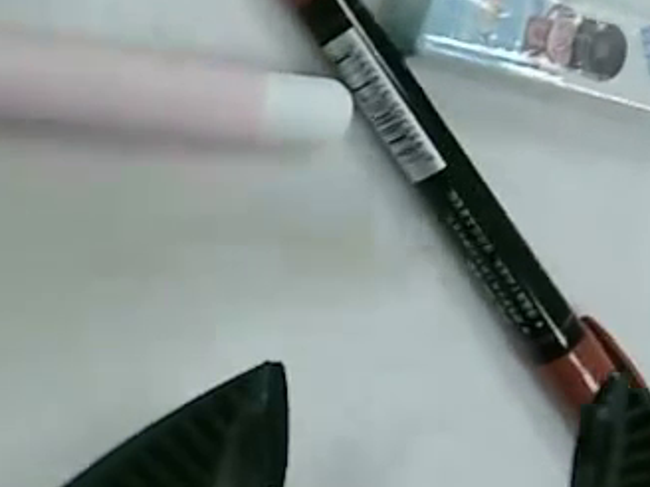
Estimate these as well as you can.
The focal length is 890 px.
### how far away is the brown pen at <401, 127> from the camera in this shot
The brown pen at <401, 127> sits about 6.7 in away.

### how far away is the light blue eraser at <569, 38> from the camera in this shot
The light blue eraser at <569, 38> sits about 6.9 in away.

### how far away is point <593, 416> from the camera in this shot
Point <593, 416> sits about 4.7 in away.

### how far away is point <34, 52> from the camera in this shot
Point <34, 52> sits about 6.2 in away.

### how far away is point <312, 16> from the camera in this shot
Point <312, 16> sits about 6.6 in away.

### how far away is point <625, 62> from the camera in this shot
Point <625, 62> sits about 7.1 in away.

